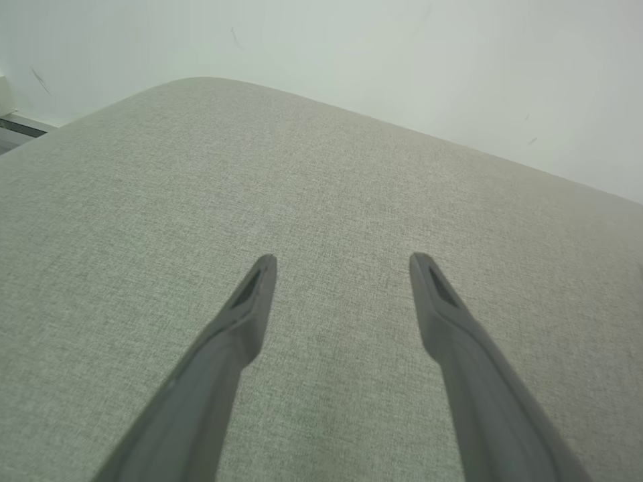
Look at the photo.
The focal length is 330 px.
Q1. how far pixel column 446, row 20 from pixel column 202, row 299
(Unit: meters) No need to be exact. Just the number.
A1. 0.57

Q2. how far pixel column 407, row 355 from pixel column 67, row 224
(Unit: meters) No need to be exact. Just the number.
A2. 0.23

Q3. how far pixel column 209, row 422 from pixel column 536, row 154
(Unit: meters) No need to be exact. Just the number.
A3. 0.72

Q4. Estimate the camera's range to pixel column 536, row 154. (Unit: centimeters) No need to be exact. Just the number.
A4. 60

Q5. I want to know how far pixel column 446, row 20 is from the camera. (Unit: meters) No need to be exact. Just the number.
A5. 0.51

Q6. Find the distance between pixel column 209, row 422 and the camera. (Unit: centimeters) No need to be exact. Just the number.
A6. 6

